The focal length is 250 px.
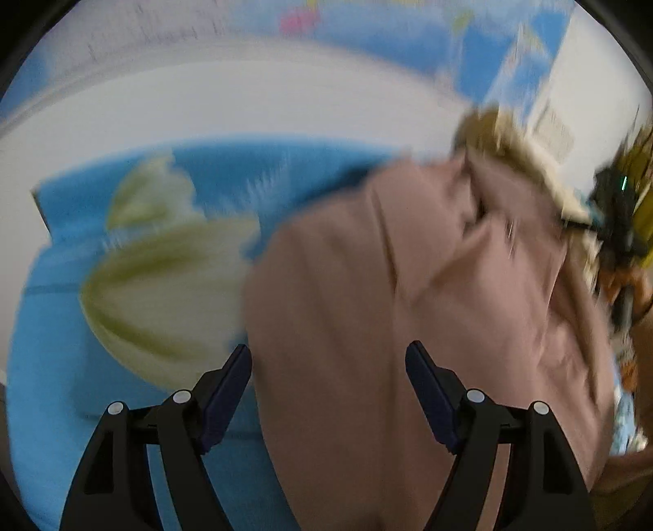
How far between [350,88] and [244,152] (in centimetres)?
13.1

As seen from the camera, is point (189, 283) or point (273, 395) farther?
point (189, 283)

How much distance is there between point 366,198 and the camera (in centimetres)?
20.8

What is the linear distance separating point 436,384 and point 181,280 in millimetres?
190

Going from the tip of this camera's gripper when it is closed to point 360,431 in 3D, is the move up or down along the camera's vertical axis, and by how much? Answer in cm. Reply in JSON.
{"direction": "down", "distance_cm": 4.8}

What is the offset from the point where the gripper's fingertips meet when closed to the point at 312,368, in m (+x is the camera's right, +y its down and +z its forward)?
(-0.007, 0.017, 0.011)

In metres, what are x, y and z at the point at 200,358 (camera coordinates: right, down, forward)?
(-0.085, 0.053, 0.151)

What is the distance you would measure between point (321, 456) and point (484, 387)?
0.105 metres

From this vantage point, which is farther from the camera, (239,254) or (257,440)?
(239,254)

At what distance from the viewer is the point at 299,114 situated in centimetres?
21.8

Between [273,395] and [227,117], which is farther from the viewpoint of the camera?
[227,117]

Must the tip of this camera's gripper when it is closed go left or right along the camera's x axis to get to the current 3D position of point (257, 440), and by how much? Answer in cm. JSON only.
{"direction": "left", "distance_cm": 4.1}

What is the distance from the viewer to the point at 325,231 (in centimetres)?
19.0

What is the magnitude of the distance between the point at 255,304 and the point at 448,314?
13.3 cm

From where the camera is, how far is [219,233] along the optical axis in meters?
0.218

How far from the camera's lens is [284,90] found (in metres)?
0.192

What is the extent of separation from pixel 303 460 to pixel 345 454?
0.93 inches

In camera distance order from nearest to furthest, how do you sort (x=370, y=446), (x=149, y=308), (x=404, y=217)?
(x=370, y=446)
(x=149, y=308)
(x=404, y=217)

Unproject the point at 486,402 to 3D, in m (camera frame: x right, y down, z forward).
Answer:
(0.055, 0.042, 0.067)

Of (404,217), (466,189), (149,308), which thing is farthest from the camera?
(466,189)

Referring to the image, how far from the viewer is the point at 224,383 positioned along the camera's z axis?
3.37 inches

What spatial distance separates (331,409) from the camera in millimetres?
128

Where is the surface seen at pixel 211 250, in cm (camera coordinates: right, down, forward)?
(-10.1, -2.6, 20.5)

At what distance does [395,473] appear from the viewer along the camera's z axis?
102 millimetres

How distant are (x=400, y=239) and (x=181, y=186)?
22.0 centimetres

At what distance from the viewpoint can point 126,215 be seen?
0.670ft

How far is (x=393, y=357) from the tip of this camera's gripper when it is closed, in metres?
0.043
